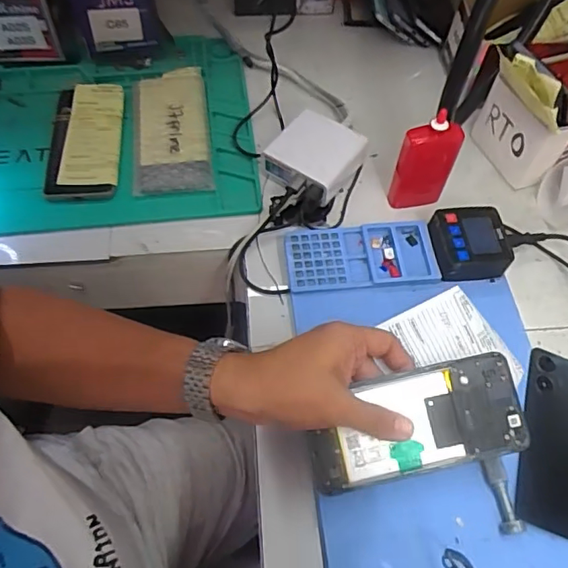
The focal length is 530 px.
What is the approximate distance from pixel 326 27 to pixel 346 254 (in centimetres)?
40.2

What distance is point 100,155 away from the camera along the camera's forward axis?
0.595 metres

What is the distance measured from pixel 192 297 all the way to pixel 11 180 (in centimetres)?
24.1

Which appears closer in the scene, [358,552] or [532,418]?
[358,552]

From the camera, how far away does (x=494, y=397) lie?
15.74 inches

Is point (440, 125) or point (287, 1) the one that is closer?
point (440, 125)

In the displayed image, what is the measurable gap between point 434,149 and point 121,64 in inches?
16.71

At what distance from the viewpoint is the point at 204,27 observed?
71.0cm

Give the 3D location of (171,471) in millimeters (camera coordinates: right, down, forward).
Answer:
(-127, 213, 598)

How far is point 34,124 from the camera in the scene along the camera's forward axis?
0.637 m

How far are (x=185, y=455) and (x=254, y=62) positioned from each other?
1.645 feet

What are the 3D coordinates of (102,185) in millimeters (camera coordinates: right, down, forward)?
(-199, -108, 576)

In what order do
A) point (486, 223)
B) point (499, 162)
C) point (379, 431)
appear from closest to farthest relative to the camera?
point (379, 431) < point (486, 223) < point (499, 162)

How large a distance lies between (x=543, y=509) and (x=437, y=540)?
0.091 meters

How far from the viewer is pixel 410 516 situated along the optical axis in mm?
422

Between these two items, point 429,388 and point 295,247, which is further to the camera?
point 295,247

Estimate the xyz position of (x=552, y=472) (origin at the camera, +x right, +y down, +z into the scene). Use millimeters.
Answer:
(226, 159, 444)

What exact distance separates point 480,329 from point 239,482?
0.327 meters

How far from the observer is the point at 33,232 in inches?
21.99

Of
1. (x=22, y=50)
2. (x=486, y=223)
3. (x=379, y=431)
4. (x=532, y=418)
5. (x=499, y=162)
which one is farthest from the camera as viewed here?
(x=22, y=50)

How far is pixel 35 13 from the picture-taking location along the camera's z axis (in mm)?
628

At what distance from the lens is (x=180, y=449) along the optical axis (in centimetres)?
62.8

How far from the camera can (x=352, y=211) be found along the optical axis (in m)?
0.586
